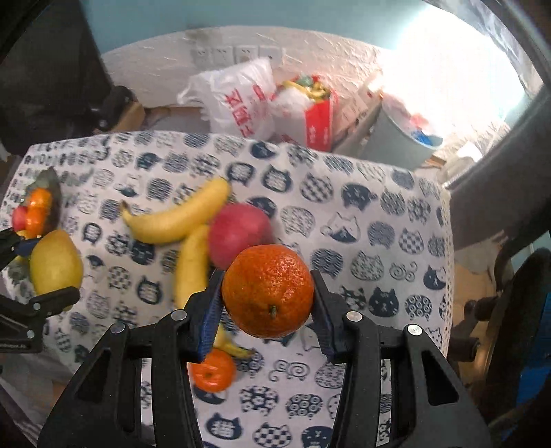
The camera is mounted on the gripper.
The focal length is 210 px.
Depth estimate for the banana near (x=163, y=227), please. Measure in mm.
It's 225 mm away.

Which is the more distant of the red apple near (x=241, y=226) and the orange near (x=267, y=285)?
The red apple sits farther back.

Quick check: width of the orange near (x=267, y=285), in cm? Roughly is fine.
It measures about 4 cm.

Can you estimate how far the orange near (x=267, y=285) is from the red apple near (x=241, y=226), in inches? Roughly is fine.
About 4 in, straight-line.

